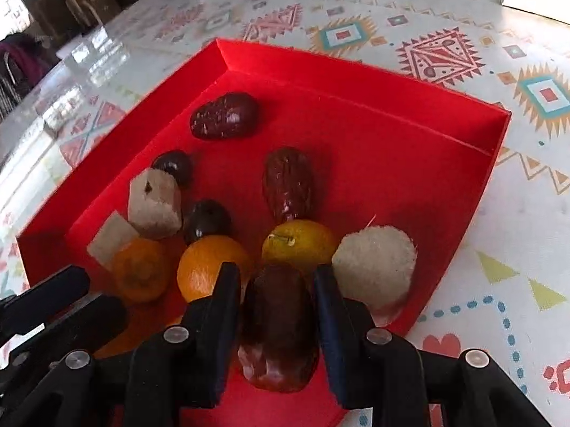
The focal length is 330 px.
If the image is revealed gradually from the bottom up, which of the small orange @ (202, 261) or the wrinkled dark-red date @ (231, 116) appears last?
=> The wrinkled dark-red date
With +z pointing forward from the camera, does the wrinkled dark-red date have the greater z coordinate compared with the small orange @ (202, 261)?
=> Yes
